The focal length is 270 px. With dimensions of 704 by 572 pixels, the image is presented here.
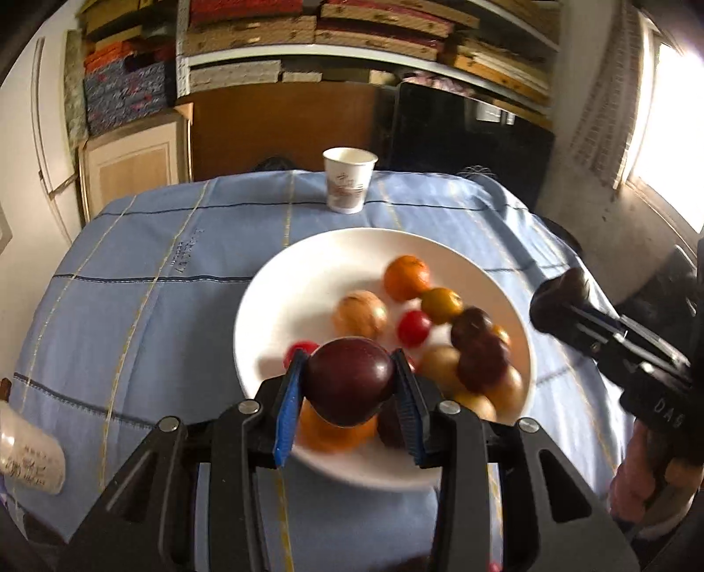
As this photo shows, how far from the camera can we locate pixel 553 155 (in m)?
1.071

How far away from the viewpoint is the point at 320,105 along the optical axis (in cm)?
92.8

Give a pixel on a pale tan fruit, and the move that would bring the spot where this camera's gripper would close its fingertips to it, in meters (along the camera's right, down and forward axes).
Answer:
[360,313], offset (0.009, -0.017, 0.077)

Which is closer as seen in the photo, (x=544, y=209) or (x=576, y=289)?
(x=576, y=289)

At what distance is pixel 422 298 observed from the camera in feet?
0.772

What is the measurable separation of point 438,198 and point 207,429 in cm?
49.4

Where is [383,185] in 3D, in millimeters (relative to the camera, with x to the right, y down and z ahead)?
(62, -185, 450)

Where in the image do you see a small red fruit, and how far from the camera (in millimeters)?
(414,328), 213 millimeters

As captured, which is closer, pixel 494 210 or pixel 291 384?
pixel 291 384

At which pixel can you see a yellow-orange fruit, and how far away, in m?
(441, 305), 0.223 m

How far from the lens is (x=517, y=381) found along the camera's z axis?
167mm

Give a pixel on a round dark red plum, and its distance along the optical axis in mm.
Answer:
(350, 381), 98 mm

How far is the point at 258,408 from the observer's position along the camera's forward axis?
0.076 metres

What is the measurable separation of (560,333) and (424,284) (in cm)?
14.5

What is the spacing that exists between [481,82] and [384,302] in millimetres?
1365

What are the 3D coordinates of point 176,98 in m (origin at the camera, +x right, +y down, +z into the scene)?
(-0.738, -0.822, 0.763)

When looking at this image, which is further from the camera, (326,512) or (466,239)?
(466,239)

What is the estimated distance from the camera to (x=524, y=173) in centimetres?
113.7

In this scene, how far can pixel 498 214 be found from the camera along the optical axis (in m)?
0.434

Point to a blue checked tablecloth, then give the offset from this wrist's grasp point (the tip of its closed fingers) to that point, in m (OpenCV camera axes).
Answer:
[176,308], offset (-0.173, -0.016, 0.103)

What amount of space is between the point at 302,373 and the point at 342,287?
0.167 m

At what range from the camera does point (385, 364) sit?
0.105 m
